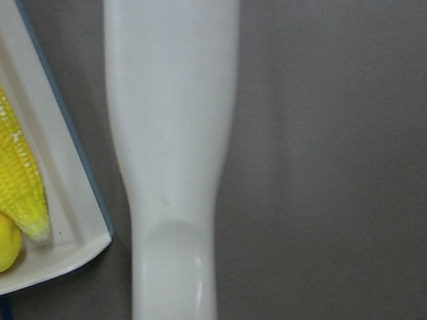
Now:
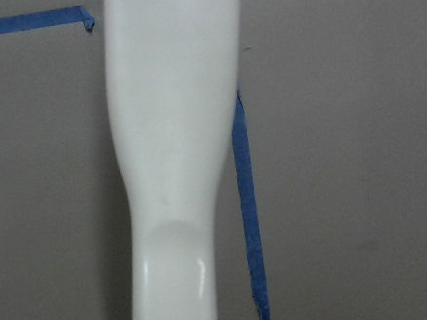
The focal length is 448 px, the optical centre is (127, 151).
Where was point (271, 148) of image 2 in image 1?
out of view
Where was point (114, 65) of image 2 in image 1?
moved
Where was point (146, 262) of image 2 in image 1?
moved
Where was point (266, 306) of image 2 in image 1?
out of view
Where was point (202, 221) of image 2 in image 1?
moved
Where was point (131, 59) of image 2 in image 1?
moved
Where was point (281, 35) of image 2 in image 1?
out of view
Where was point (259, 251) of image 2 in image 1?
out of view
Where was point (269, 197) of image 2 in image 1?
out of view
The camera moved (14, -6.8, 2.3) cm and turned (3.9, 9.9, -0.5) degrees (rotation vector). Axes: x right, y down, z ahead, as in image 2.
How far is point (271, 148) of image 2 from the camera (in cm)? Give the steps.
Same point in image 1: out of view, so can't triangulate
Depth: about 28.3 cm
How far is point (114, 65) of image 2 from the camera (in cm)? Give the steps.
Same point in image 1: it moved, so can't triangulate
Depth: about 13.1 cm
